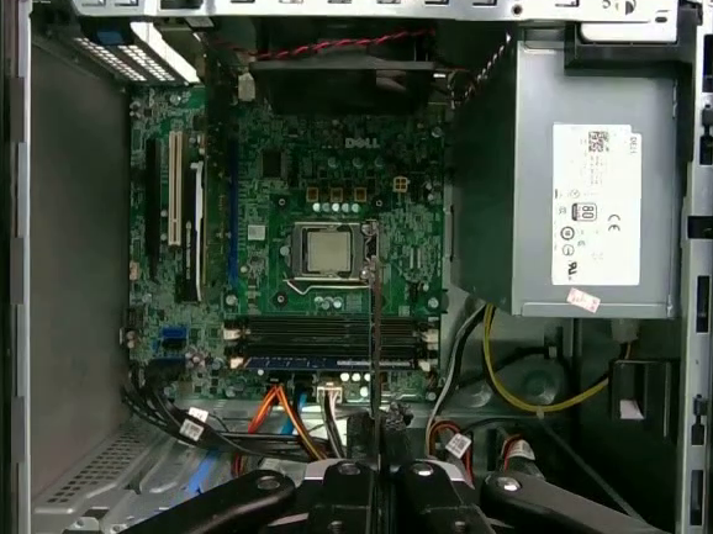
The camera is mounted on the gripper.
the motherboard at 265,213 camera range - 37.8 cm
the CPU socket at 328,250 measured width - 5.5 cm
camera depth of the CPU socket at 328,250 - 37.3 cm
